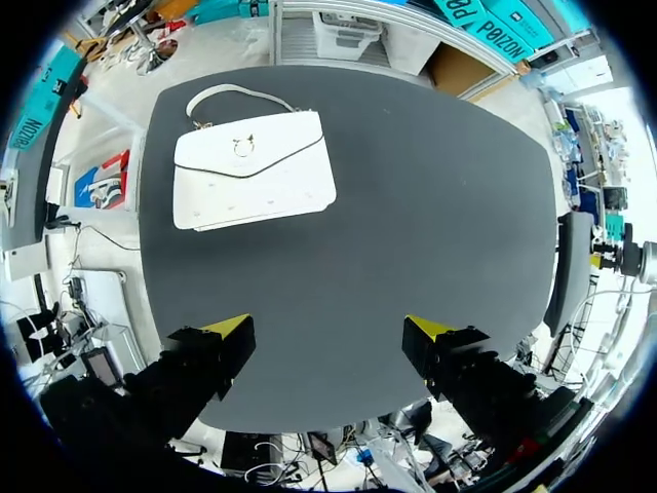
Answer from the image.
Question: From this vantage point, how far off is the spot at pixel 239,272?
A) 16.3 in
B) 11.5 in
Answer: B)

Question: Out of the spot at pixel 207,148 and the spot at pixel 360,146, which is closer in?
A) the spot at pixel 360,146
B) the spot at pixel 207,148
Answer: B)

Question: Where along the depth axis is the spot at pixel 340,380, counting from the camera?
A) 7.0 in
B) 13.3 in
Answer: B)

